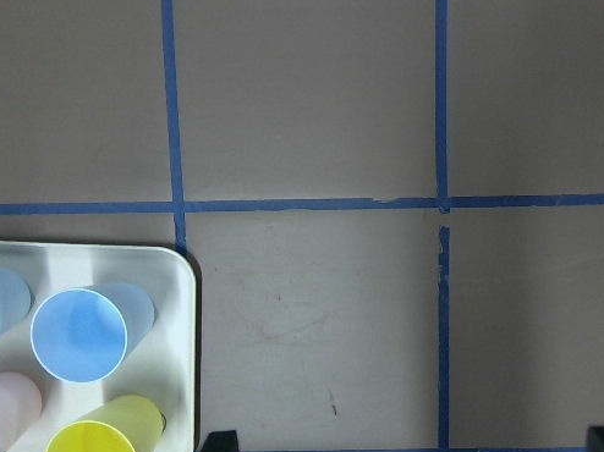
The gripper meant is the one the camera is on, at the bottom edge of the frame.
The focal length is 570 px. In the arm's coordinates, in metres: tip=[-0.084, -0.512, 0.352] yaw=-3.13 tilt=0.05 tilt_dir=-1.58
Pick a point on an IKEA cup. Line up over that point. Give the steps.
IKEA cup: at (86, 329)
Where the gripper would land: (381, 274)
Gap right in the picture: about -0.264 m
Gap up in the picture: about -0.042 m
Picture right, in the arm's axes = (cos(yaw), sin(yaw)) = (cos(-3.13), sin(-3.13)) = (-1.000, -0.012)
Picture up, in the arm's axes = (-sin(yaw), cos(yaw)) = (0.012, -1.000)
Move = gap right * picture right + gap up * picture up = -0.264 * (-1.000, -0.012) + (-0.042) * (0.012, -1.000) = (0.263, 0.045) m
Goal = tip + move = (-0.084, -0.512) + (0.263, 0.045) = (0.179, -0.467) m
Distance to move = sqrt(0.263^2 + 0.045^2) = 0.267 m
Lined up to begin with (within 0.02 m)? 0.267 >= 0.02, so no
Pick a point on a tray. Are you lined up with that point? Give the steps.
Tray: at (159, 369)
Where the gripper would land: (381, 274)
Gap right in the picture: about -0.210 m
Gap up in the picture: about -0.087 m
Picture right, in the arm's axes = (cos(yaw), sin(yaw)) = (cos(-3.13), sin(-3.13)) = (-1.000, -0.012)
Picture up, in the arm's axes = (-sin(yaw), cos(yaw)) = (0.012, -1.000)
Move = gap right * picture right + gap up * picture up = -0.210 * (-1.000, -0.012) + (-0.087) * (0.012, -1.000) = (0.209, 0.090) m
Goal = tip + move = (-0.084, -0.512) + (0.209, 0.090) = (0.125, -0.422) m
Distance to move = sqrt(0.209^2 + 0.090^2) = 0.228 m
Lined up (within 0.02 m)? 0.228 >= 0.02, so no
